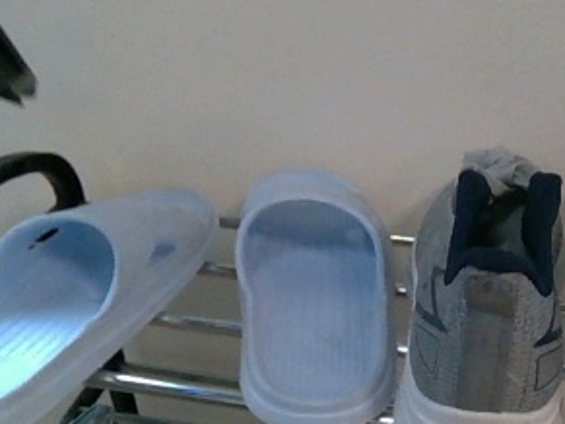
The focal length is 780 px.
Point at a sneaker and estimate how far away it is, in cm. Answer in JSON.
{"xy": [478, 409], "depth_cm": 32.6}
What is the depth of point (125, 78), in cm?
55.6
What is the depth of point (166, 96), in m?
0.558
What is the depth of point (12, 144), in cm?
60.1
